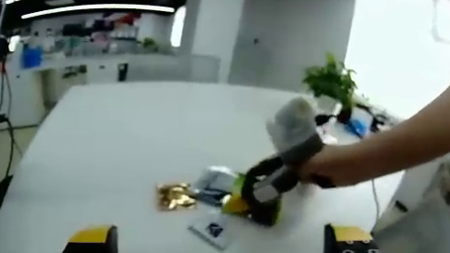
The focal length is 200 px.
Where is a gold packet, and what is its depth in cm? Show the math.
Pixel: (173, 197)
Endpoints: (157, 198), (191, 195)
Size in pixels = √((191 − 157)² + (198 − 195)²) = 34 px
True size ≈ 5.7 cm
Distance = focal length × true size ÷ size in pixels = 200 × 5.7 ÷ 34 = 33.5 cm
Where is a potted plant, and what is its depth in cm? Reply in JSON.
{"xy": [330, 81], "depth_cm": 92.0}
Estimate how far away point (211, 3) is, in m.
2.26
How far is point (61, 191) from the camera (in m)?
0.27
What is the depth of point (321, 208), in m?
0.34
